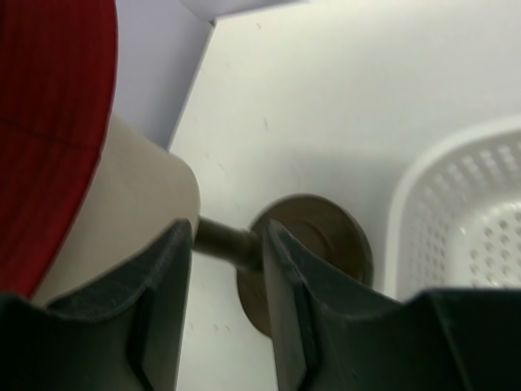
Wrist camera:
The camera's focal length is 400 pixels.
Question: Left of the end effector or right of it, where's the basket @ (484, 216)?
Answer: right

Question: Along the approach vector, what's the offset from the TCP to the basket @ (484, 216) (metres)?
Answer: 0.100m

